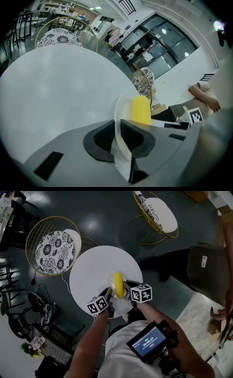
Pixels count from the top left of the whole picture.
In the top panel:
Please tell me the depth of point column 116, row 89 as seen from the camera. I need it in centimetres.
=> 18.5 centimetres.
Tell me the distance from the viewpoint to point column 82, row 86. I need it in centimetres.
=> 10.9 centimetres.
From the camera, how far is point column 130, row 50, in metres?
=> 2.998 metres.
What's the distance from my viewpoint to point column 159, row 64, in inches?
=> 99.6 inches.
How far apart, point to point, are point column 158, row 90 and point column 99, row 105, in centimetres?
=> 351.4 centimetres.
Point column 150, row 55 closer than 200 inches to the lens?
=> Yes.
